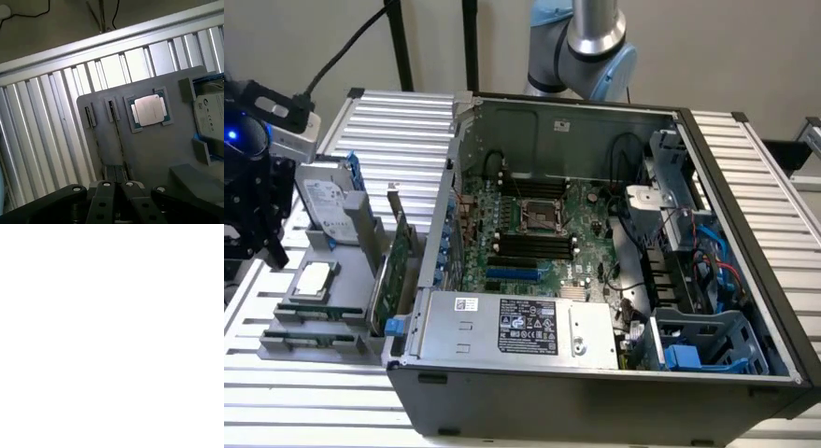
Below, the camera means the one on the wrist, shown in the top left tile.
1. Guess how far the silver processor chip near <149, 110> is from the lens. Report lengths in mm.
277 millimetres.
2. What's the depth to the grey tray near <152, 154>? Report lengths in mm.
294 millimetres.
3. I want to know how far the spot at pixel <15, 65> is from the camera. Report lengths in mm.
292 millimetres.
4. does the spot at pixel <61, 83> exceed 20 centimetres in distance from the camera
Yes.
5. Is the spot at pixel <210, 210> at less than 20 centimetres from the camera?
Yes.
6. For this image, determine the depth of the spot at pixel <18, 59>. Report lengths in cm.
29.2 centimetres.
